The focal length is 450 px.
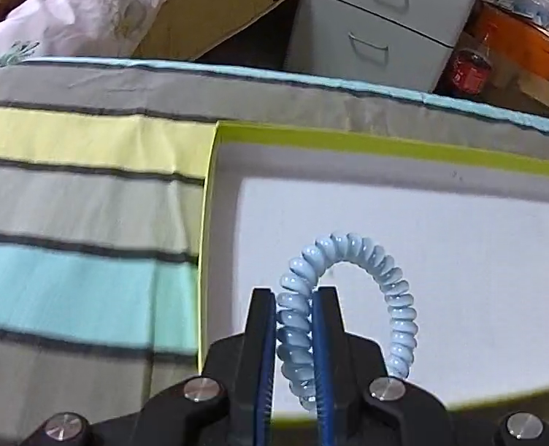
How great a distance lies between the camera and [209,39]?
773mm

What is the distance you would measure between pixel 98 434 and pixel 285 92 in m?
0.279

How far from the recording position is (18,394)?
0.163 meters

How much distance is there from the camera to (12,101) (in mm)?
263

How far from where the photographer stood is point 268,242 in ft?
0.761

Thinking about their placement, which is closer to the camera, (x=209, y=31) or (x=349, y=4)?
(x=209, y=31)

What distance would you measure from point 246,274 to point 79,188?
10.5 centimetres

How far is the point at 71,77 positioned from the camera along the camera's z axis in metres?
0.287

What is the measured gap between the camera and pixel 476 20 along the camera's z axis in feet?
3.333

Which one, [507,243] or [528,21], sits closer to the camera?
[507,243]

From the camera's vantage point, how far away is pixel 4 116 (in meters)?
0.254

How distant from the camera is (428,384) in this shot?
0.653ft

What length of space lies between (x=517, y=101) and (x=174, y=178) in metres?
1.160

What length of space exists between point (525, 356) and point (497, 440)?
0.617 ft

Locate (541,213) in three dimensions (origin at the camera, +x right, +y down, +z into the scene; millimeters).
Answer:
(194, -4, 286)

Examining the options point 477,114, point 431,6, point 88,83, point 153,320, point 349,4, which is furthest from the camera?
point 349,4

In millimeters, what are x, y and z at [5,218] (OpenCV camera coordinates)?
(-145, 0, 212)

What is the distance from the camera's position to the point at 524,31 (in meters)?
0.974

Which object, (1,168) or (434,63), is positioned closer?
(1,168)

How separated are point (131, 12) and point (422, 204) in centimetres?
44.1

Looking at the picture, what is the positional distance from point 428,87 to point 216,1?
552 mm

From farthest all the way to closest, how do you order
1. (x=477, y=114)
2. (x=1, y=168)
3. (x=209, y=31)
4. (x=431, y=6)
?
1. (x=431, y=6)
2. (x=209, y=31)
3. (x=477, y=114)
4. (x=1, y=168)

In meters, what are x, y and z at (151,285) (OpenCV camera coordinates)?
(-0.059, 0.030, 0.208)
